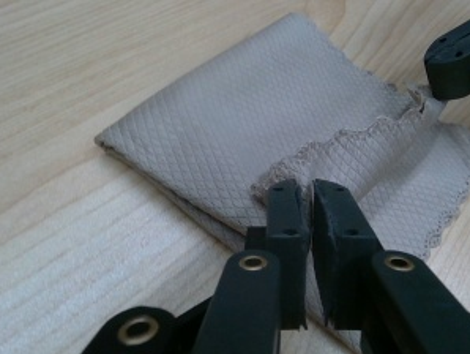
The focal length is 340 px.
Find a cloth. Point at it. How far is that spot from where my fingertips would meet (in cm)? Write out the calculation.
Where the fingertips would meet: at (300, 212), depth ~ 11.4 cm
Cloth: at (276, 114), depth ~ 14.9 cm
Forward = object depth - fingertip depth = 14.9 - 11.4 = 3.5 cm
Right of the fingertips ~ -0.7 cm
Down from the fingertips ~ -4.0 cm
Total distance = sqrt(forward**2 + right**2 + down**2) = sqrt(3.5**2 + (-0.7)**2 + (-4.0)**2) = 5.4 cm
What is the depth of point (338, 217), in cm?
8.2
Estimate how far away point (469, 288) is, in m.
0.132
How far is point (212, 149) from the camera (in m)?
0.124
